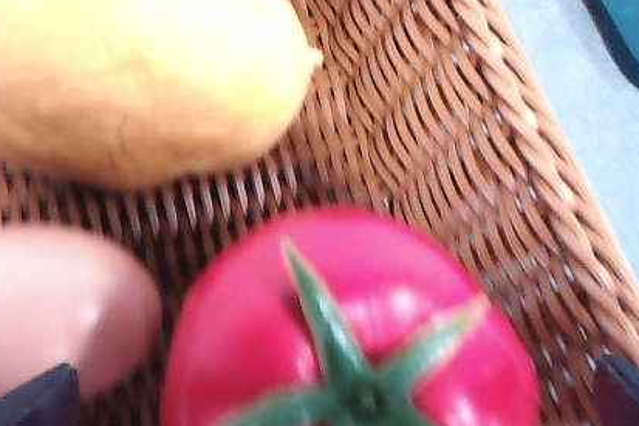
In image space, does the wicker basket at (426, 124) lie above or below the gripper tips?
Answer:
Above
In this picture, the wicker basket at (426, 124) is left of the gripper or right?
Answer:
Right
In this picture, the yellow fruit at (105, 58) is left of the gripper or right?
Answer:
Left
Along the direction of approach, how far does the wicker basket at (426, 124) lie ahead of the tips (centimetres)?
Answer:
9 cm
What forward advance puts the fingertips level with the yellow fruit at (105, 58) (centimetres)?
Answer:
6 cm
